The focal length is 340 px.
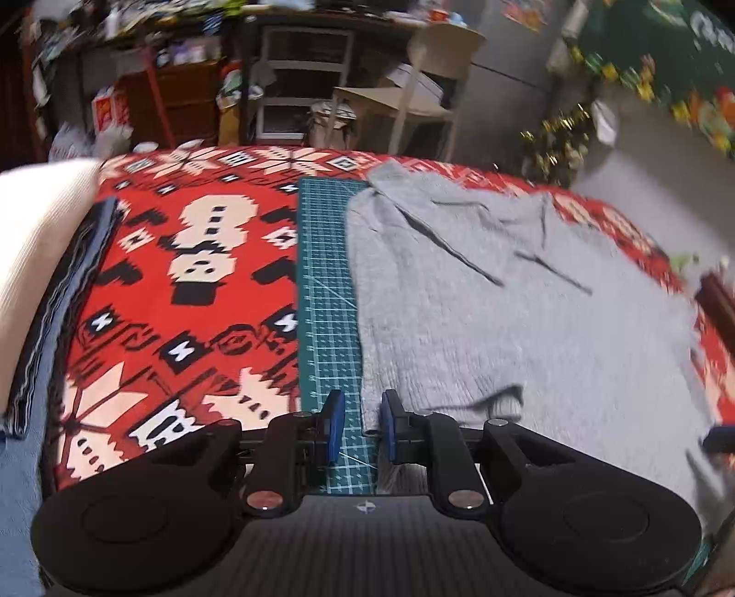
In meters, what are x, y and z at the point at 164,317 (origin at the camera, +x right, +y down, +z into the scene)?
(-0.128, -0.002, 0.189)

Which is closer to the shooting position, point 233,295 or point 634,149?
point 233,295

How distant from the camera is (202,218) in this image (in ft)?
0.86

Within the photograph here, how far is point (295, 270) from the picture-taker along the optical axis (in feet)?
0.79

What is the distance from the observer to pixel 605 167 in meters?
1.16

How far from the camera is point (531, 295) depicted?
0.26 m

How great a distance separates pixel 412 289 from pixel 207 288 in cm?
14.1

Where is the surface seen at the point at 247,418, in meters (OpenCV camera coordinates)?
(-0.060, 0.049, 0.161)

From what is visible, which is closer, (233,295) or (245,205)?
(233,295)

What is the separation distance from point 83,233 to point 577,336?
398mm

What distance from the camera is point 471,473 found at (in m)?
0.07

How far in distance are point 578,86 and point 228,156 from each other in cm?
165.6

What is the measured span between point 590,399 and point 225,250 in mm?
291

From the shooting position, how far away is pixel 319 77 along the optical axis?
1.44 m

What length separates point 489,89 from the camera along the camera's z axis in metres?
1.27

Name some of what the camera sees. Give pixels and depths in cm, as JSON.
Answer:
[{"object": "green gridded cutting mat", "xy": [324, 294], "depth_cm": 22.5}]

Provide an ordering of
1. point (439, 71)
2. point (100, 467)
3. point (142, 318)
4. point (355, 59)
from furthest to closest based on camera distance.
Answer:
1. point (355, 59)
2. point (439, 71)
3. point (142, 318)
4. point (100, 467)

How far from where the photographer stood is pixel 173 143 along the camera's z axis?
1263mm
